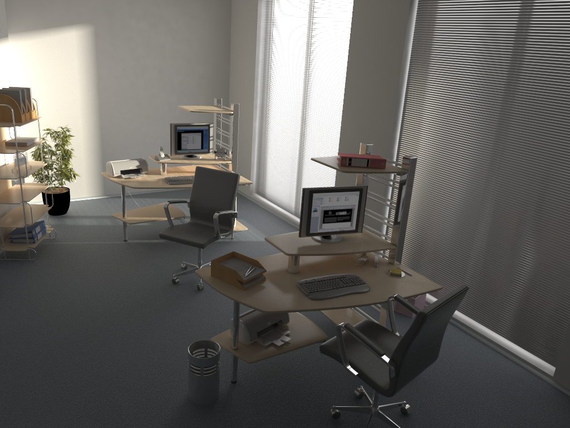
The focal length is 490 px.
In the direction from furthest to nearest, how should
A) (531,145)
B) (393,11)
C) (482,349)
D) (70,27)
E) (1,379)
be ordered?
(70,27) → (393,11) → (482,349) → (531,145) → (1,379)

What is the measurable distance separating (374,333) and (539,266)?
1.51m

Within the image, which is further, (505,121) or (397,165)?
(397,165)

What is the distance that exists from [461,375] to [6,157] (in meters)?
4.94

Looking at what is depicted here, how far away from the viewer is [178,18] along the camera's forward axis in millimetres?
6890

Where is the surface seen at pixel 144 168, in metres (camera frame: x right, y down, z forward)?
(-1.62, -0.53, 5.69)

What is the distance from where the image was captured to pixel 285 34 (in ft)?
20.6

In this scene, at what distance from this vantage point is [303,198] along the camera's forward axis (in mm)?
3527

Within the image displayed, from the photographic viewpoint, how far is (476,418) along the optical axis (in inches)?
130

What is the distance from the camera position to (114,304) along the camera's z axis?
4.37 m

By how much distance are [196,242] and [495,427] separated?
2730mm

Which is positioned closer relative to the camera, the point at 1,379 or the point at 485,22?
the point at 1,379

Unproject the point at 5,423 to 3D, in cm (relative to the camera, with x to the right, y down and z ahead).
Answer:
(-169, 126, 299)

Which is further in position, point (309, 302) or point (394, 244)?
point (394, 244)

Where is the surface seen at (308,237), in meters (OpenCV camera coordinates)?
(0.18, 0.18, 3.75)

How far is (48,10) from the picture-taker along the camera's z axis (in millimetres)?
6043

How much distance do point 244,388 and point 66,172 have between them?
405 centimetres

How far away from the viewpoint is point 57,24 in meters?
6.13

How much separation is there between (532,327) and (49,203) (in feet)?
18.0

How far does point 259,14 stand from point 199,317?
433 cm

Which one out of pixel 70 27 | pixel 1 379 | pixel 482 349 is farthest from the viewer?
pixel 70 27

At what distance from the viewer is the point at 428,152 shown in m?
4.52

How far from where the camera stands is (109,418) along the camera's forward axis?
121 inches
